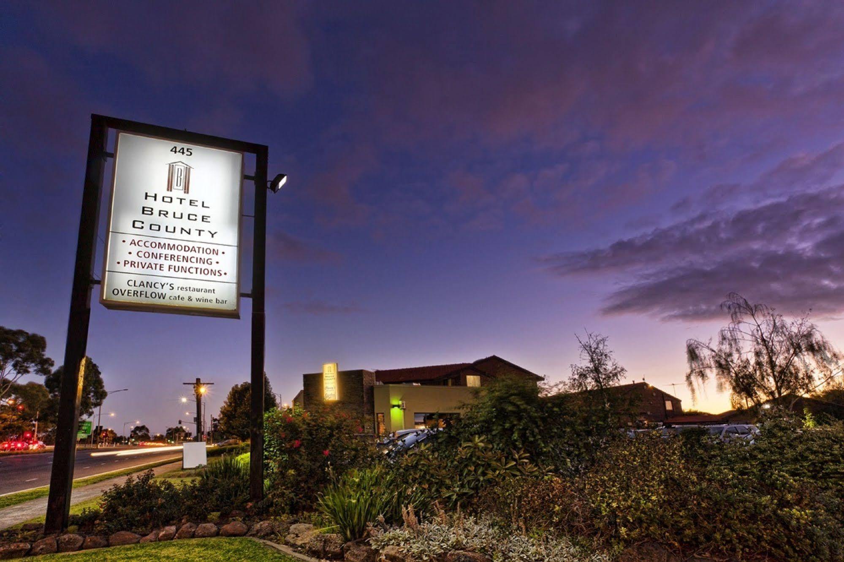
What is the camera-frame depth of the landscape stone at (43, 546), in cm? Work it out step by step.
Edge pixels: (30, 551), (57, 548)
Real size parallel to the image plane ≈ 32.9 cm
Size in the image = sqrt((57 - 30)^2 + (551 - 548)^2) = 27 px
Focal length ≈ 530 px
Depth = focal length * real size / size in the image = 530 * 32.9 / 27 = 645.8 cm
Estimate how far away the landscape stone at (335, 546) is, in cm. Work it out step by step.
Edge pixels: (333, 533), (333, 560)
Real size parallel to the image plane ≈ 29.0 cm
Size in the image = 560 - 533 = 27 px
Depth = focal length * real size / size in the image = 530 * 29.0 / 27 = 569.3 cm
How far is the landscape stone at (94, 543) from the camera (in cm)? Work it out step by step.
Edge pixels: (82, 544), (108, 541)
Real size parallel to the image plane ≈ 31.2 cm
Size in the image = sqrt((108 - 82)^2 + (544 - 541)^2) = 26 px
Depth = focal length * real size / size in the image = 530 * 31.2 / 26 = 636.0 cm
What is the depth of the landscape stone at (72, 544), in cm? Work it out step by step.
Edge pixels: (57, 541), (83, 541)
Real size parallel to the image plane ≈ 32.6 cm
Size in the image = 83 - 57 = 26 px
Depth = focal length * real size / size in the image = 530 * 32.6 / 26 = 664.5 cm
